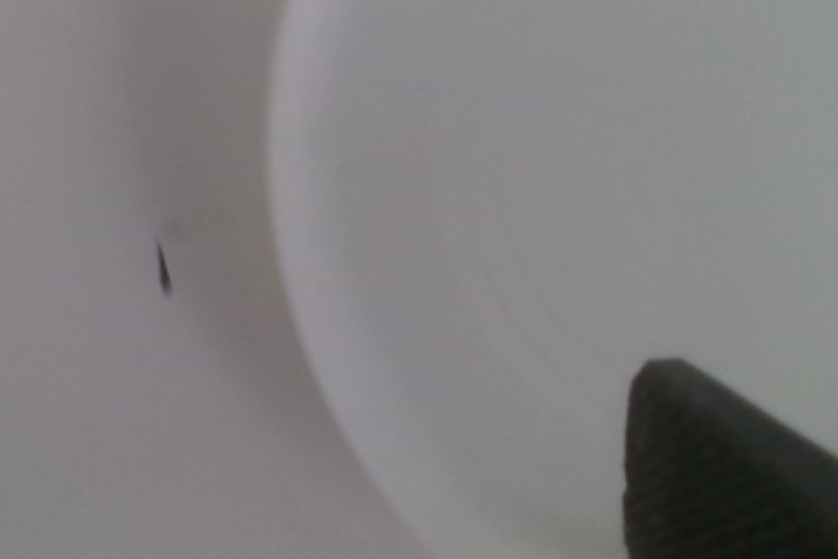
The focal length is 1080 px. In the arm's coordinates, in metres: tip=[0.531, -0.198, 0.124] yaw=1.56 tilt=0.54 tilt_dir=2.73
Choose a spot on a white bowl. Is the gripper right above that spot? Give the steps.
White bowl: at (655, 132)
Spot straight below the gripper: (187, 405)
Error right in the image: about 0.101 m
Error up in the image: about 0.054 m
Image right, in the arm's axes = (cos(yaw), sin(yaw)) = (cos(1.56), sin(1.56)) = (0.011, 1.000)
Image up, in the arm's axes = (-sin(yaw), cos(yaw)) = (-1.000, 0.011)
Move = error right * image right + error up * image up = 0.101 * (0.011, 1.000) + 0.054 * (-1.000, 0.011) = (-0.053, 0.102) m
Target = tip + move = (0.531, -0.198) + (-0.053, 0.102) = (0.478, -0.096) m
Length of the move = sqrt((-0.053)^2 + 0.102^2) = 0.115 m
Lined up (within 0.02 m)? 0.115 >= 0.02, so no
